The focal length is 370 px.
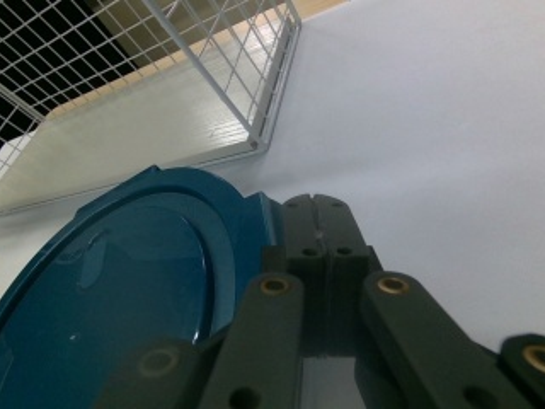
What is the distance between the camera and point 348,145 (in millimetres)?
210

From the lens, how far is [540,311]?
0.12 m

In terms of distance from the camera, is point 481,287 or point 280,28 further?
point 280,28

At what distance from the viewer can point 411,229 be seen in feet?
0.53

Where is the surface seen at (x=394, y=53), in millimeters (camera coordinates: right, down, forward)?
(79, -98, 237)

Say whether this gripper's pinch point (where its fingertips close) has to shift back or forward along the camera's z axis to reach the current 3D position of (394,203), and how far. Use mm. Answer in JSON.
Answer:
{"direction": "forward", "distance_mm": 61}

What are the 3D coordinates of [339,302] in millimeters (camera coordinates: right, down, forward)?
(15, 21, 80)

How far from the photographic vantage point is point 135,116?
35.6cm

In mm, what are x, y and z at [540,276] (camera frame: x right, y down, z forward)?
(94, 25, 127)

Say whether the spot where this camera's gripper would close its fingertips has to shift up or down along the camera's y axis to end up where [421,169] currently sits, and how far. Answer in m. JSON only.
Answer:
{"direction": "up", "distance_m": 0.023}

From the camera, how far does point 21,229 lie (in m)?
0.38

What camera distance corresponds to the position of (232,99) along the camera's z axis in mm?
281

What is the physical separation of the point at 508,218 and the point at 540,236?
1.3 cm

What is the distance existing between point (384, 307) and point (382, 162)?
0.458 feet

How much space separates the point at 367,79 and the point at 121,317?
19.9 cm

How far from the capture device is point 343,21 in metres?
0.29

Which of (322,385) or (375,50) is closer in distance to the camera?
(322,385)

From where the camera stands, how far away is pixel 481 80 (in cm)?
18.8

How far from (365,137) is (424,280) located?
0.303ft

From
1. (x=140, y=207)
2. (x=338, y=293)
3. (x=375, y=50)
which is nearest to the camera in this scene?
(x=338, y=293)

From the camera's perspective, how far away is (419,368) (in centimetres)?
4.9

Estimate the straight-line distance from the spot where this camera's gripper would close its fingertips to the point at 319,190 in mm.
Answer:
93

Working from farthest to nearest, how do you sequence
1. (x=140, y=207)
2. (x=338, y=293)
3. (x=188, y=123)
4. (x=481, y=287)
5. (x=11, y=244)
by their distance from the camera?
1. (x=11, y=244)
2. (x=188, y=123)
3. (x=140, y=207)
4. (x=481, y=287)
5. (x=338, y=293)

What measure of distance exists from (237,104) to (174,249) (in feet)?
0.58

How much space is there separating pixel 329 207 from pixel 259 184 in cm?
12.9

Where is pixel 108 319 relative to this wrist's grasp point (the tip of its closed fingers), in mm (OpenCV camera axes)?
(-62, 30, 5)

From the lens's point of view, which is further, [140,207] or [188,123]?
[188,123]
